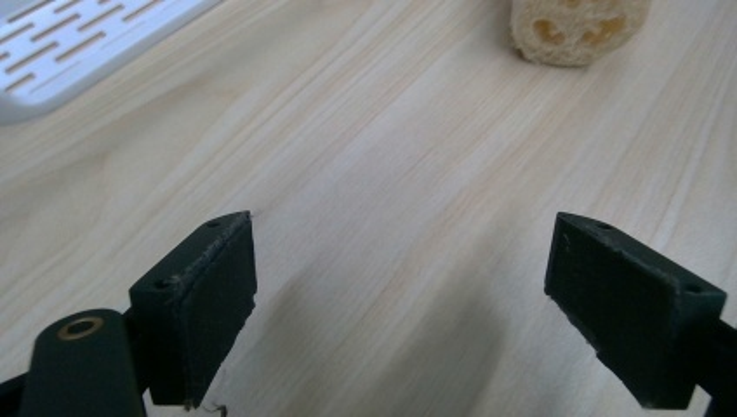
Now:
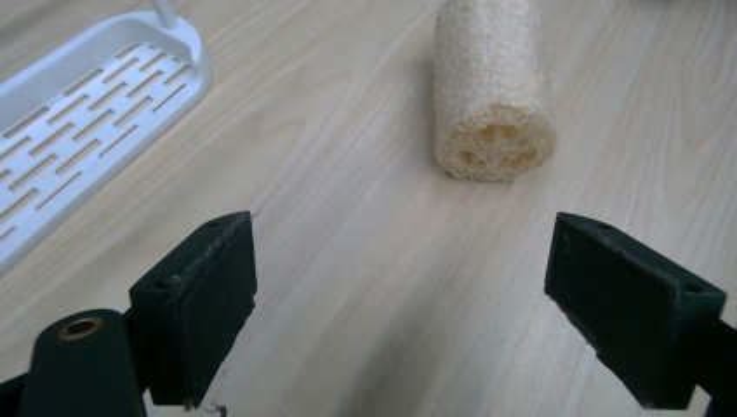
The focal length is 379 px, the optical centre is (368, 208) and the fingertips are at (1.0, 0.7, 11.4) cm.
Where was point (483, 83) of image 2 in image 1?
out of view
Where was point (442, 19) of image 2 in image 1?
out of view
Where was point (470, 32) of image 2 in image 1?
out of view
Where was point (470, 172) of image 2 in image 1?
[543, 52]
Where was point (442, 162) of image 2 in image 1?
[516, 35]
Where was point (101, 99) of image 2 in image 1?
out of view
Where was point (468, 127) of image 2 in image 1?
out of view
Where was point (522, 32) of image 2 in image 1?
out of view
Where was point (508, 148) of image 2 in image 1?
[594, 15]
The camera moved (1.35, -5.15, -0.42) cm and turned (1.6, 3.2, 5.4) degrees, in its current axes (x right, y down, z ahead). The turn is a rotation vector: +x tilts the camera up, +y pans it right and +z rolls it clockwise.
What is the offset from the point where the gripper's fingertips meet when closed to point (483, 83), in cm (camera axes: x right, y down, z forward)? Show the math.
Same point in image 1: out of view, so can't triangulate
Depth by eye: about 14.0 cm
Right of the camera = (x - centre x) * depth / focal length = (483 - 368) * 14.0 / 379 = 4.2 cm
Down from the camera = (y - centre y) * depth / focal length = (83 - 208) * 14.0 / 379 = -4.6 cm
From the fingertips = (right, down, depth) - fingertips = (4.2, -4.6, 14.0) - (1.0, 0.7, 11.4) = (3.2, -5.3, 2.6) cm
Between the fingers? no
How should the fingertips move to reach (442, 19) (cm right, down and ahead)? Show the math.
Same point in image 1: out of view, so can't triangulate
Depth by eye: about 17.4 cm
Right of the camera = (x - centre x) * depth / focal length = (442 - 368) * 17.4 / 379 = 3.4 cm
Down from the camera = (y - centre y) * depth / focal length = (19 - 208) * 17.4 / 379 = -8.7 cm
From the fingertips = (right, down, depth) - fingertips = (3.4, -8.7, 17.4) - (1.0, 0.7, 11.4) = (2.4, -9.4, 6.0) cm
Between the fingers? no
